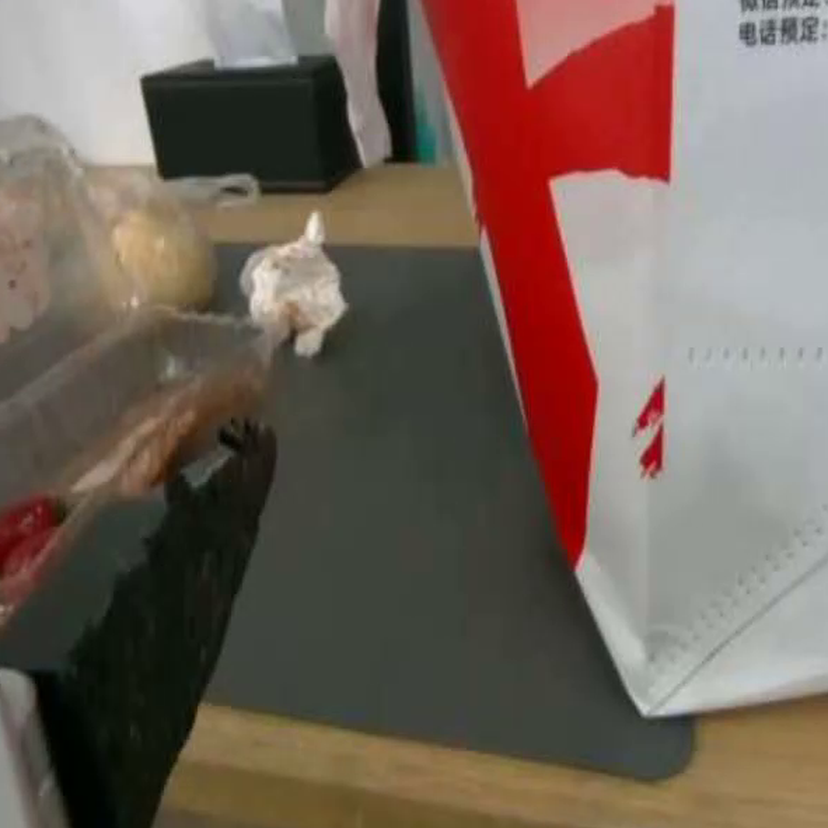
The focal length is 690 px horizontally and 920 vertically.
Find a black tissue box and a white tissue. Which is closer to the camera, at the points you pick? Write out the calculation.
Black tissue box: pixel (273, 123), depth ≈ 72.8 cm
White tissue: pixel (292, 282), depth ≈ 44.6 cm
Depths: 44.6 < 72.8
Answer: white tissue
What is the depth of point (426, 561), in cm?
29.1
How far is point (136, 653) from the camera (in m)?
0.083
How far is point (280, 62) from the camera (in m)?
0.749
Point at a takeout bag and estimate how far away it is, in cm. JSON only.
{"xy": [806, 194], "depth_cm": 17.2}
